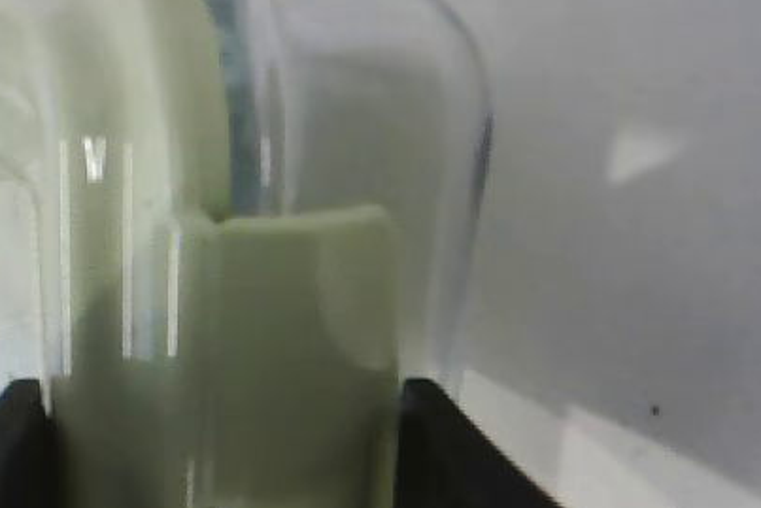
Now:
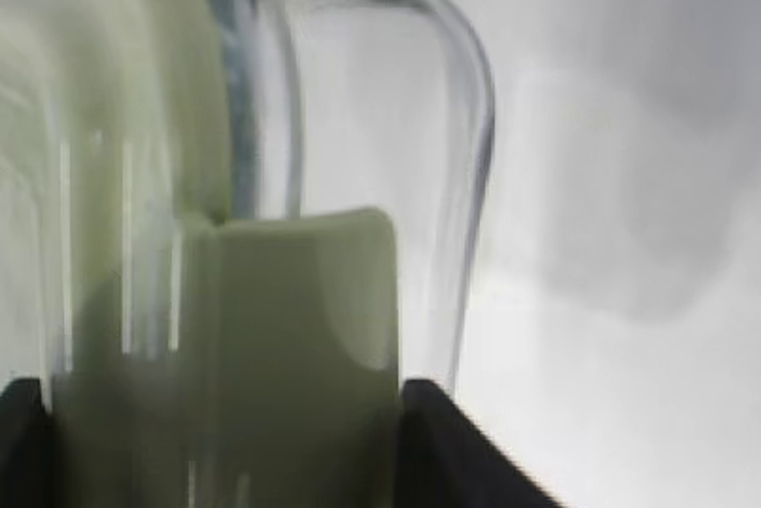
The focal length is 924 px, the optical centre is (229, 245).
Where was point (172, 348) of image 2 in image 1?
moved
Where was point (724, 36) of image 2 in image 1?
out of view
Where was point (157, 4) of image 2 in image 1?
moved
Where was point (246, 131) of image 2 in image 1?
moved
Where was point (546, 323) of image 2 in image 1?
hidden
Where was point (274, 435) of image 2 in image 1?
moved
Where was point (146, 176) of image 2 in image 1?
moved
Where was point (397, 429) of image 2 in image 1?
on the gripper
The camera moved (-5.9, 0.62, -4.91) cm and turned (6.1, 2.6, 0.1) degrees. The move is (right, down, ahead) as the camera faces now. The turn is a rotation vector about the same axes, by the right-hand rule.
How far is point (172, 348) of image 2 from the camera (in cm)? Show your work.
In image 1: it moved, so can't triangulate
Depth by eye ≈ 9.6 cm
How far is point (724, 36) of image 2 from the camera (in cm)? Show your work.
In image 1: out of view, so can't triangulate
Depth by eye ≈ 17.9 cm
